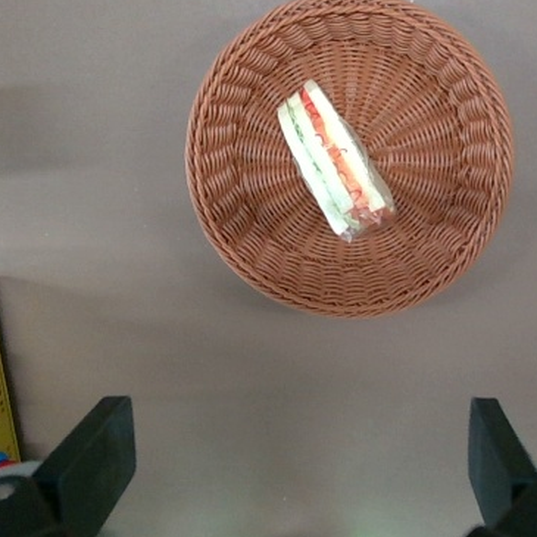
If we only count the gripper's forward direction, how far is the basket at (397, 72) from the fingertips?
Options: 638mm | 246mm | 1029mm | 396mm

396mm

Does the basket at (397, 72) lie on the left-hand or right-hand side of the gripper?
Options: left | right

right

